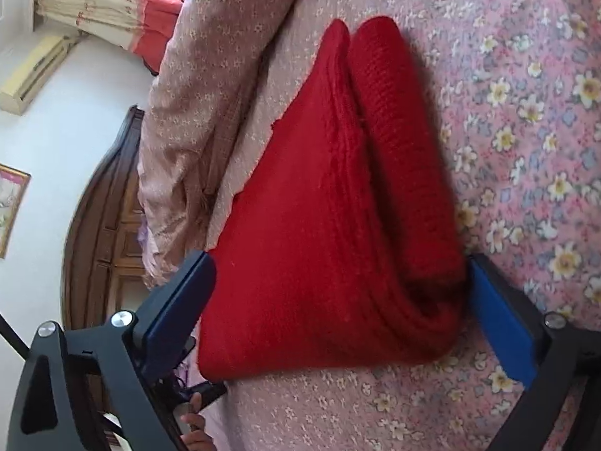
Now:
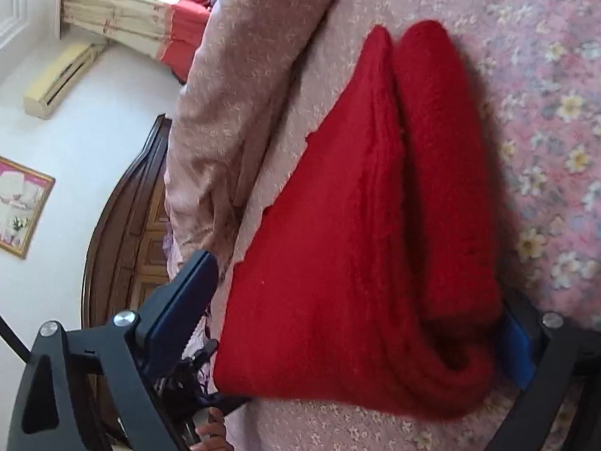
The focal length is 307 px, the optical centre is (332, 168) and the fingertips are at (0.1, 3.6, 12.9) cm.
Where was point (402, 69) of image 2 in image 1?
[357, 61]
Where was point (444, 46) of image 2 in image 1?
[394, 39]
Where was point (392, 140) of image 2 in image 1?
[355, 126]
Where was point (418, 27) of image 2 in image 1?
[371, 22]
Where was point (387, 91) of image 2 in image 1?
[344, 81]
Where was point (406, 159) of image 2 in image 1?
[367, 144]
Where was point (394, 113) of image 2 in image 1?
[352, 102]
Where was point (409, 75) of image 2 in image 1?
[364, 66]
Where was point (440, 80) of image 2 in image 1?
[391, 70]
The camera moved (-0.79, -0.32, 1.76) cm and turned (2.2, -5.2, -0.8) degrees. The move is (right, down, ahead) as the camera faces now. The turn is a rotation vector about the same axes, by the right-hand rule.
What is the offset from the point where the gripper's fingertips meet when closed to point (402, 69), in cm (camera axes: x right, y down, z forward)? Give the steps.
In image 1: (357, 61)
Lens distortion: too large to triangulate
Estimated depth ~ 14.1 cm
Right of the camera ~ 3.4 cm
Down from the camera ~ -4.8 cm
From the fingertips = (right, down, depth) - fingertips = (3.4, -4.8, 14.1) - (0.1, 3.6, 12.9) = (3.3, -8.4, 1.2) cm
Between the fingers? no
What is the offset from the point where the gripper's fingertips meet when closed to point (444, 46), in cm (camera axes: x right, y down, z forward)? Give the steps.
In image 1: (394, 39)
Lens distortion: too large to triangulate
Estimated depth ~ 13.0 cm
Right of the camera ~ 5.3 cm
Down from the camera ~ -5.8 cm
From the fingertips = (right, down, depth) - fingertips = (5.3, -5.8, 13.0) - (0.1, 3.6, 12.9) = (5.2, -9.4, 0.1) cm
Between the fingers? no
